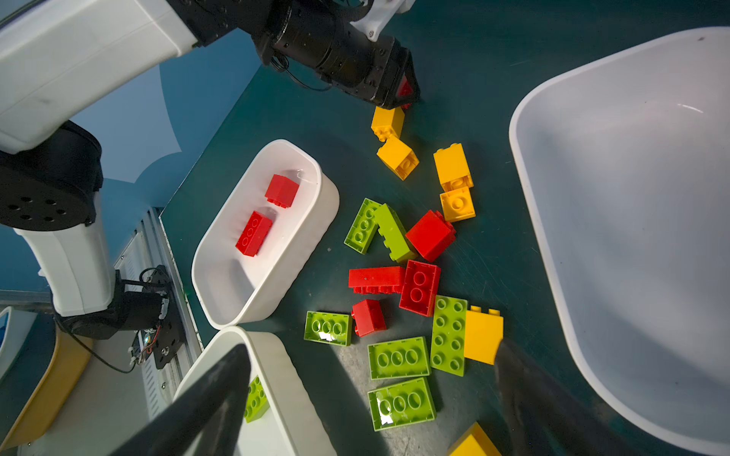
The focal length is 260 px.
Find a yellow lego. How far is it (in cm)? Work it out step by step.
Location: (389, 121)
Opposite edges: (371, 124), (403, 125)
Size in the image = √((403 − 371)² + (125 − 124)²) = 32 px
Physical size ≈ 4.4 cm
Depth = focal length × physical size ÷ size in the image = 260 × 4.4 ÷ 32 = 35.8 cm
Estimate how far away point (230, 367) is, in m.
0.079
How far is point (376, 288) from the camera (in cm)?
28.6
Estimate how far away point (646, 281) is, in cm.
20.2
